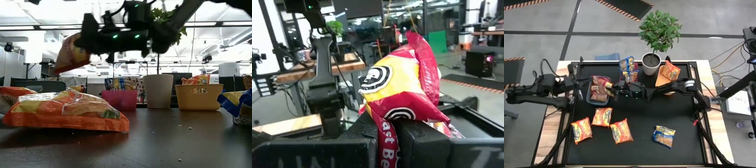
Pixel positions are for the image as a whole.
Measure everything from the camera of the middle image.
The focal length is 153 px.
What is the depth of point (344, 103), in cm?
40.5
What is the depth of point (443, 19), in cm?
392.8
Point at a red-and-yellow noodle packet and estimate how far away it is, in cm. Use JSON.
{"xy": [401, 89], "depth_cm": 7.8}
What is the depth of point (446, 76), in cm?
328.3
